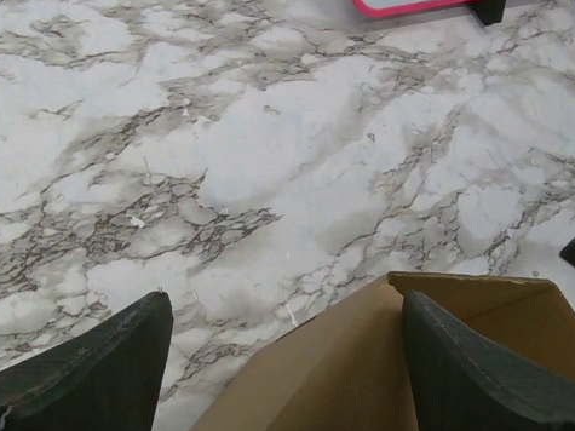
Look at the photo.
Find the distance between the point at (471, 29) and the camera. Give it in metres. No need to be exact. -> about 0.48 m
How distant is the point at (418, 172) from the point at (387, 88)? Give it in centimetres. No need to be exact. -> about 8 cm
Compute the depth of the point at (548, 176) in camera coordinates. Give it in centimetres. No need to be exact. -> about 44 cm
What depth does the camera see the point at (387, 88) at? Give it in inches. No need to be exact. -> about 17 in
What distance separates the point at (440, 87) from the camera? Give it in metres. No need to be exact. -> about 0.44 m
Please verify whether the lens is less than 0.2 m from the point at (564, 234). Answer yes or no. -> no
